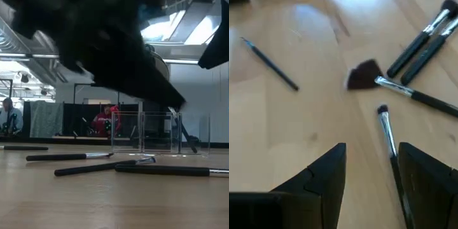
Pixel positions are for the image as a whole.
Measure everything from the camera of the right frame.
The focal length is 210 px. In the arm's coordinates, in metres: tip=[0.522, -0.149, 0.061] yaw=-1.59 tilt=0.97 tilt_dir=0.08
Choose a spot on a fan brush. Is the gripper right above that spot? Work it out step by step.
Fan brush: pixel (369, 75)
Where the gripper would land: (381, 189)
Gap right in the picture ≈ -0.004 m
Gap up in the picture ≈ 0.119 m
Picture right, in the arm's axes = (cos(yaw), sin(yaw)) = (cos(-1.59), sin(-1.59)) = (-0.019, -1.000)
Picture up, in the arm's axes = (-sin(yaw), cos(yaw)) = (1.000, -0.019)
Move = gap right × picture right + gap up × picture up = -0.004 × (-0.019, -1.000) + 0.119 × (1.000, -0.019) = (0.119, 0.002) m
New position = tip + move = (0.522, -0.149) + (0.119, 0.002) = (0.641, -0.147) m
Distance to move = √(0.119² + 0.002²) = 0.119 m
Lined up (within 0.02 m)? 0.119 ≥ 0.02, so no
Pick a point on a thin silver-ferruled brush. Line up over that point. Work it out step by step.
Thin silver-ferruled brush: pixel (388, 137)
Where the gripper would land: (381, 189)
Gap right in the picture ≈ 0.010 m
Gap up in the picture ≈ 0.043 m
Picture right, in the arm's axes = (cos(yaw), sin(yaw)) = (cos(-1.59), sin(-1.59)) = (-0.019, -1.000)
Picture up, in the arm's axes = (-sin(yaw), cos(yaw)) = (1.000, -0.019)
Move = gap right × picture right + gap up × picture up = 0.010 × (-0.019, -1.000) + 0.043 × (1.000, -0.019) = (0.043, -0.011) m
New position = tip + move = (0.522, -0.149) + (0.043, -0.011) = (0.565, -0.160) m
Distance to move = √(0.043² + (-0.011)²) = 0.044 m
Lined up before moving (within 0.02 m)? 0.044 ≥ 0.02, so no
